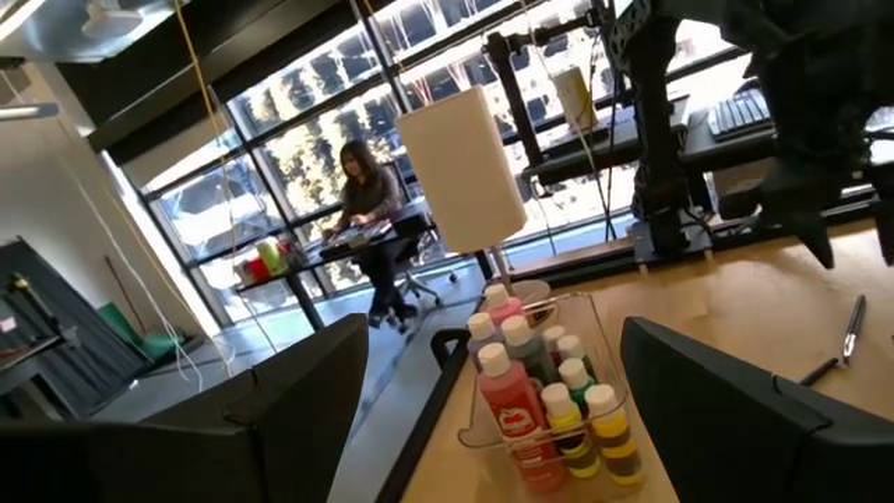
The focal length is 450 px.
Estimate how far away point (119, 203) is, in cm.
425.9
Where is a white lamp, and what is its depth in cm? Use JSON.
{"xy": [449, 132], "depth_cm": 70.4}
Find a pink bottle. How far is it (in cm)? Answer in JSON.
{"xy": [504, 383], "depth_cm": 43.5}
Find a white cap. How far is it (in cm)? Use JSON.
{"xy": [492, 355], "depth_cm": 43.9}
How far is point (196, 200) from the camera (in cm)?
432.8
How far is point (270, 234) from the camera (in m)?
4.26
